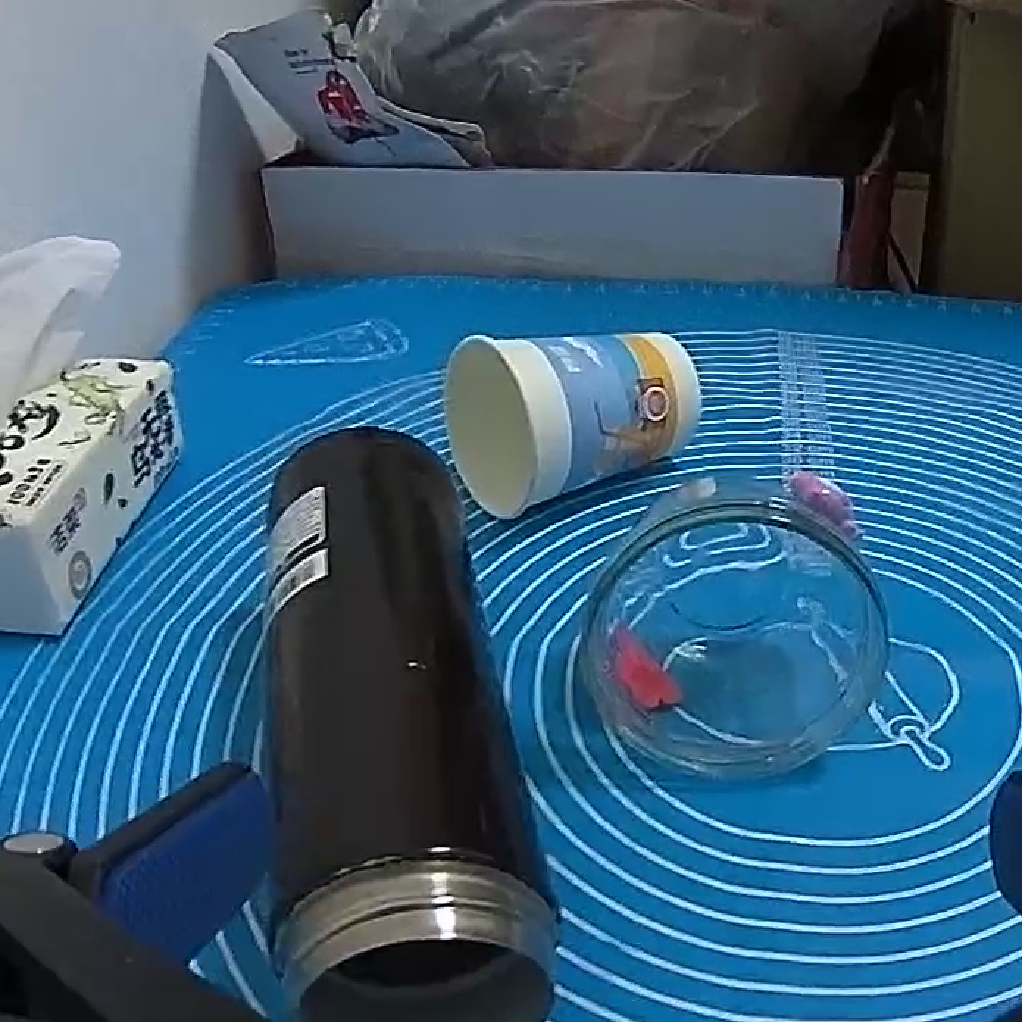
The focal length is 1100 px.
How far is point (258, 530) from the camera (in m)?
0.416
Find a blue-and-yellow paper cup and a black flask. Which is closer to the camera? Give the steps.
Blue-and-yellow paper cup: at (572, 416), depth ≈ 39.8 cm
Black flask: at (388, 671), depth ≈ 25.6 cm
Comparison: 25.6 < 39.8
Answer: black flask
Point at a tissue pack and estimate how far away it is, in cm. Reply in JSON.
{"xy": [22, 488], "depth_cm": 34.2}
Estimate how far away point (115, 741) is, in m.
0.314
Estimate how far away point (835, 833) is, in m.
0.290
